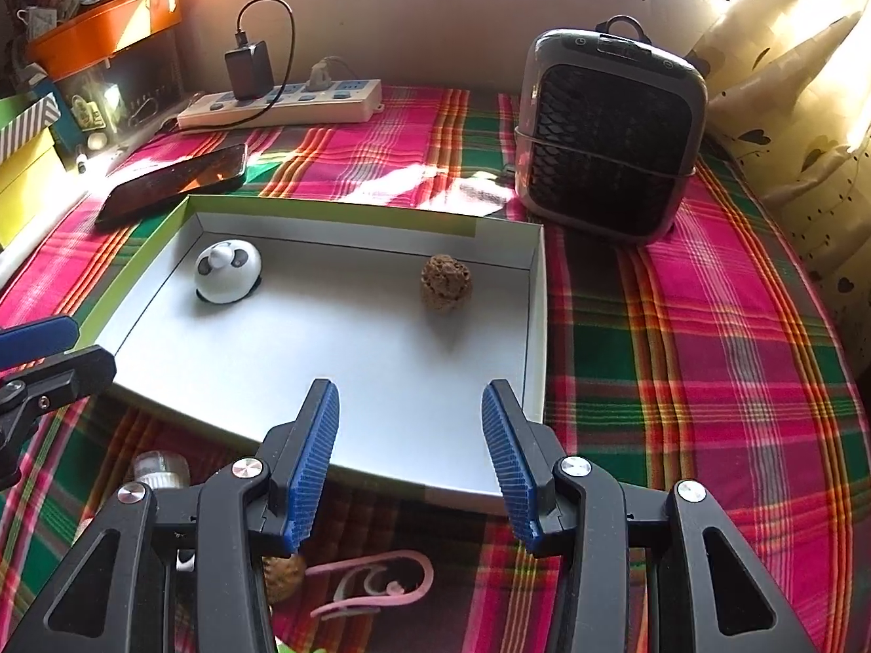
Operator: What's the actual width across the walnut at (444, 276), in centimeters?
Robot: 2.5 cm.
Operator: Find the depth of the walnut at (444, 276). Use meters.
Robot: 0.197 m.
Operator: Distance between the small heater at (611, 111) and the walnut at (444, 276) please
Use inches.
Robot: 5.3 in.
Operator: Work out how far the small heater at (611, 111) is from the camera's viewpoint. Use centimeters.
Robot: 19.0 cm.
